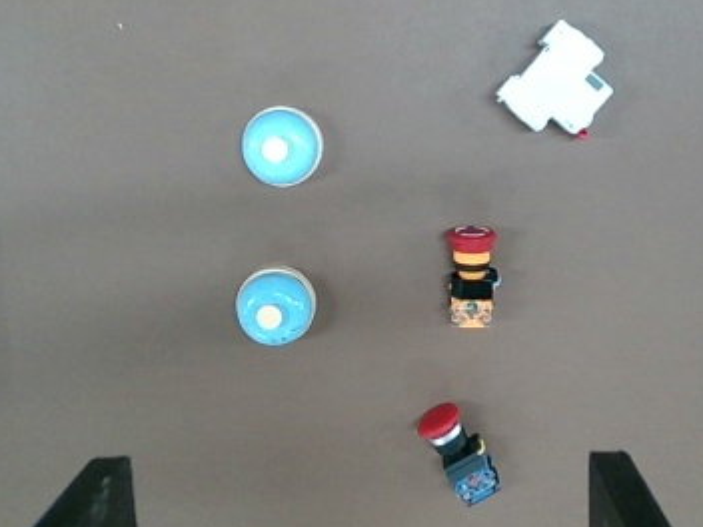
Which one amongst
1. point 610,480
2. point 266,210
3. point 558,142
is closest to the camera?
point 610,480

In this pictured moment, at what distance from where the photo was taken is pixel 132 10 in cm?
61.5

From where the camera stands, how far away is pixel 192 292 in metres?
0.662

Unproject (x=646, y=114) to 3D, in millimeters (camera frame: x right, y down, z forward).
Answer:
(233, -117, 588)

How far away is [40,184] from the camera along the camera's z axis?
65.5cm

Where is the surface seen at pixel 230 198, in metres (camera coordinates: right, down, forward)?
(-0.098, -0.054, 0.641)

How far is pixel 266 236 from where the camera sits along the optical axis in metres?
0.645

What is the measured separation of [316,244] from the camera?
0.641 meters

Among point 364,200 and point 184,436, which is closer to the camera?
point 364,200

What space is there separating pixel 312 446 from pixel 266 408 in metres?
0.051

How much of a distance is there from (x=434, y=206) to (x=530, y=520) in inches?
11.20

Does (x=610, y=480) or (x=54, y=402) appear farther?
(x=54, y=402)

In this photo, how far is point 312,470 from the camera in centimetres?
68.6

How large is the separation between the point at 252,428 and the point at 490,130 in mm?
322

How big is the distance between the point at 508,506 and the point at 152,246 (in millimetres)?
373

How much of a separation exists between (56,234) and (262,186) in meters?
0.179

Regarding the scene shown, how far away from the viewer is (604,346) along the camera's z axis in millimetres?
634

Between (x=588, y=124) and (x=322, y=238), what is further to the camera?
(x=322, y=238)

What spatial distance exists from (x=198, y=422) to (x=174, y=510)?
0.085m

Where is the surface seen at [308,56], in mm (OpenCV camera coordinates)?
(-34, -165, 608)

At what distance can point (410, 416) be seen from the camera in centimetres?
66.6

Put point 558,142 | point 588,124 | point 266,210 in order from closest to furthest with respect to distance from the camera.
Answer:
point 588,124, point 558,142, point 266,210

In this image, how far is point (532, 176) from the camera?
0.609 m
